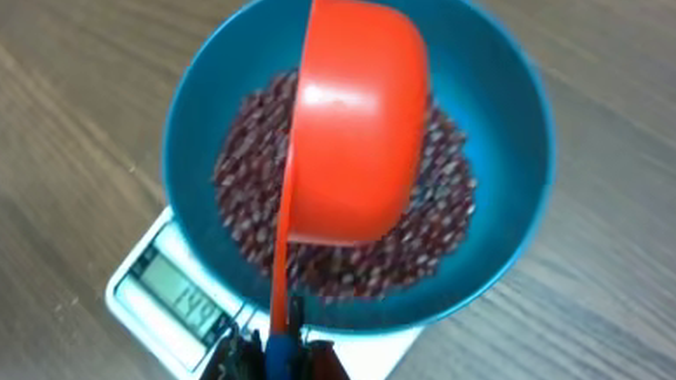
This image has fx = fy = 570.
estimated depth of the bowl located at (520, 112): 25.6 cm.
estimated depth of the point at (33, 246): 34.8 cm.
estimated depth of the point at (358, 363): 29.5 cm.
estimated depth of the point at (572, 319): 31.6 cm.
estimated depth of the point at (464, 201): 28.9 cm.
